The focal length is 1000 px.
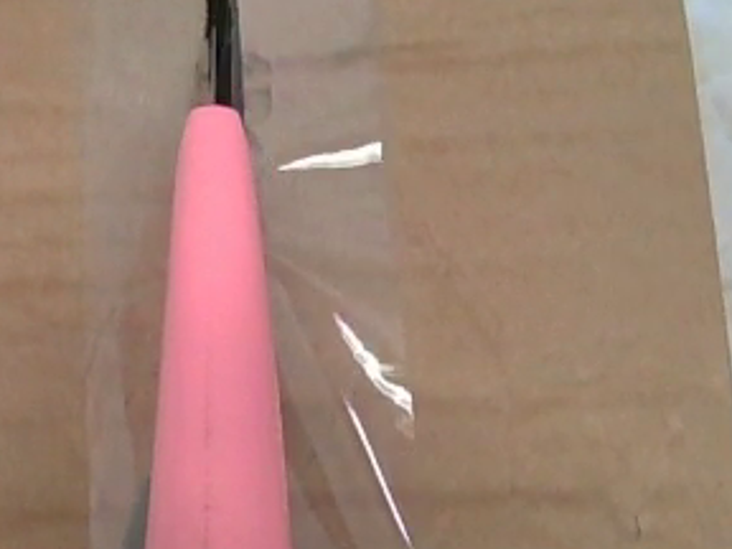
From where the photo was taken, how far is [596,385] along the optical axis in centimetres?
14.2

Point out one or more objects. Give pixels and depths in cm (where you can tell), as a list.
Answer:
- pink cutter [212,446]: 8.9 cm
- clear tape [357,369]

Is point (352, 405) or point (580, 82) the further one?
point (580, 82)

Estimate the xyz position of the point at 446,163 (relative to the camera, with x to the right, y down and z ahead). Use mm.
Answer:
(11, -15, 146)

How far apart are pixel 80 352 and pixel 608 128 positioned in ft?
0.269

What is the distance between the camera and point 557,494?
13.6 centimetres

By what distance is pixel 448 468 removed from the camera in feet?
0.440

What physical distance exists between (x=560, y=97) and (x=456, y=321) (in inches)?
1.47

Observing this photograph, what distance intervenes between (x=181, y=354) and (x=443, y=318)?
0.165 feet

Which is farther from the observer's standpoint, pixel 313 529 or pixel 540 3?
pixel 540 3

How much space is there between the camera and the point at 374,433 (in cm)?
13.2

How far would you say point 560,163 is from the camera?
0.150 meters

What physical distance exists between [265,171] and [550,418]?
0.051m

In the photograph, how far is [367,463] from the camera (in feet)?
0.429

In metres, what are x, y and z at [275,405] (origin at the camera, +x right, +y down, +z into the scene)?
(-0.009, 0.013, 0.099)

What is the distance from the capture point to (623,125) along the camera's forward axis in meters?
0.154

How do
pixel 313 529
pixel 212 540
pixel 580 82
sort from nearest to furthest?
1. pixel 212 540
2. pixel 313 529
3. pixel 580 82

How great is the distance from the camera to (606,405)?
141 millimetres
